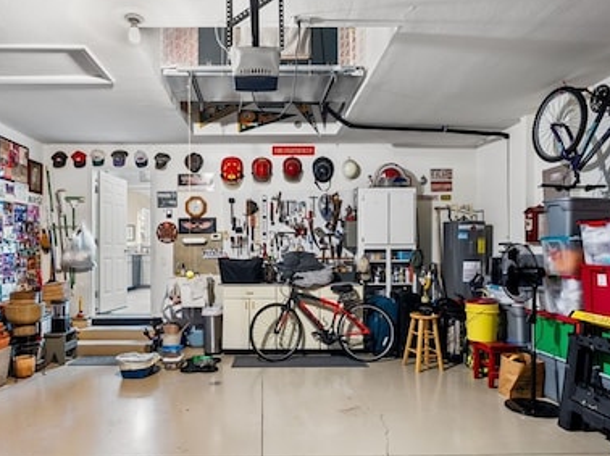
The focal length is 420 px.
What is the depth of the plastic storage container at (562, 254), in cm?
325.2
